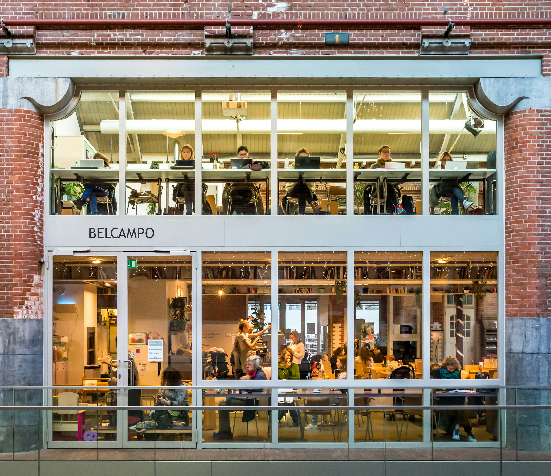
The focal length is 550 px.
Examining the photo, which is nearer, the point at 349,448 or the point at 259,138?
the point at 349,448

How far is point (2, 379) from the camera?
28.1 feet

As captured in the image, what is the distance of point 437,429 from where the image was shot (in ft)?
22.8

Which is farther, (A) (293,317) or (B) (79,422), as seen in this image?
(A) (293,317)

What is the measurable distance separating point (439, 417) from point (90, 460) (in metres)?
4.43

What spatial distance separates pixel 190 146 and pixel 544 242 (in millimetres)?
6000

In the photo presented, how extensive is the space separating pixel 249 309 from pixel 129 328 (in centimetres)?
196

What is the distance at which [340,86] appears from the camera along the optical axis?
9328 mm

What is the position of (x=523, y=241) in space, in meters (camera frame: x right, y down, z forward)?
(3.99, 0.05, 8.82)

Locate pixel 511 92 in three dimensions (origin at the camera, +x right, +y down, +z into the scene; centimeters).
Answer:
(386, -237, 897)

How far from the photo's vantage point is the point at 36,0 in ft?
29.8

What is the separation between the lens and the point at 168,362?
8.88 meters

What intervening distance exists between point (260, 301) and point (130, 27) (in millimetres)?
5003

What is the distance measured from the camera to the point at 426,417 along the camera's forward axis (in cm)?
700

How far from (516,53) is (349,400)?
20.5 feet

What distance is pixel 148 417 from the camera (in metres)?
6.91

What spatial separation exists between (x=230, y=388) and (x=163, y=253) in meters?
2.43

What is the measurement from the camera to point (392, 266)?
911cm

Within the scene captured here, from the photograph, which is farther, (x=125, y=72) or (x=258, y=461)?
(x=125, y=72)

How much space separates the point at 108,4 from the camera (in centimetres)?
910

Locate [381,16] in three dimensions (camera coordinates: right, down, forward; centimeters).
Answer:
(175, -367, 909)
